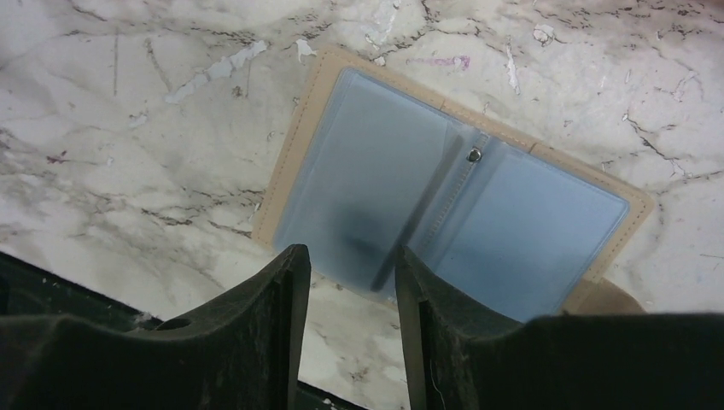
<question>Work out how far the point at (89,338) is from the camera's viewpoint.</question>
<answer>3.7 centimeters</answer>
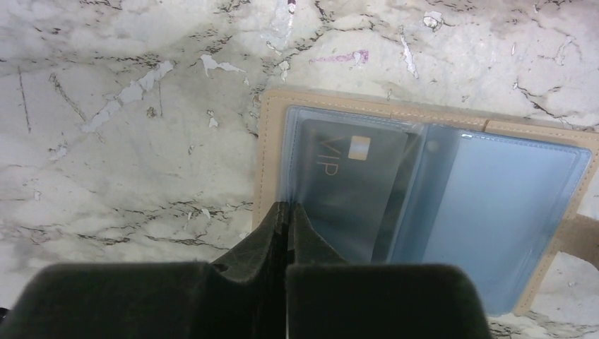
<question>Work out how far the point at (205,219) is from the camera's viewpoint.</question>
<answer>16.6 centimeters</answer>
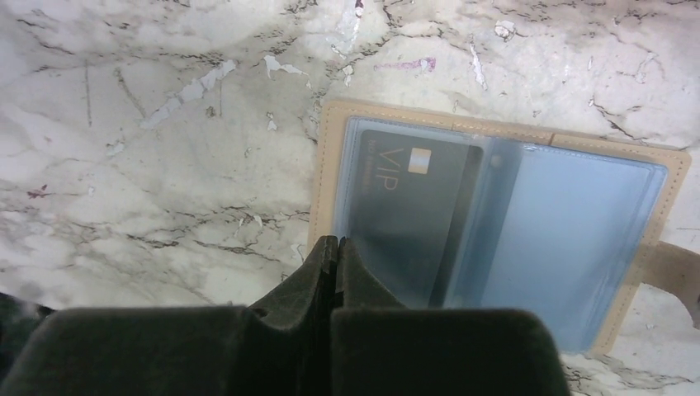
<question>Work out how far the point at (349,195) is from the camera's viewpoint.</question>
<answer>17.5 centimeters</answer>
